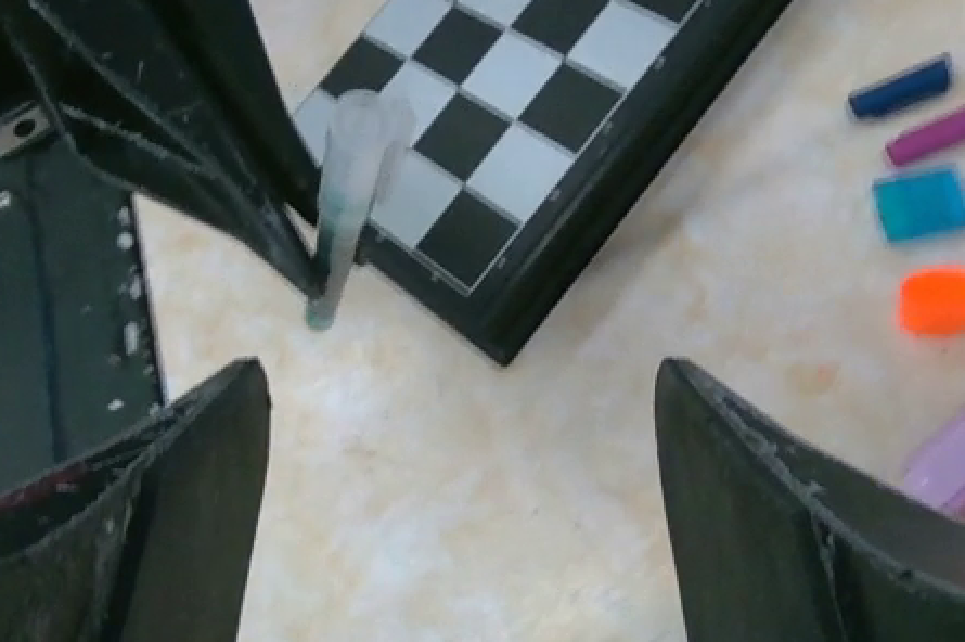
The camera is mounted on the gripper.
remaining fingertip advance to the chessboard seen at 560,37 in cm? Answer: ~25.9 centimetres
How far laterally do the gripper fingers have to travel to be aligned with the chessboard seen at 560,37 in cm? Answer: right: 3.7 centimetres
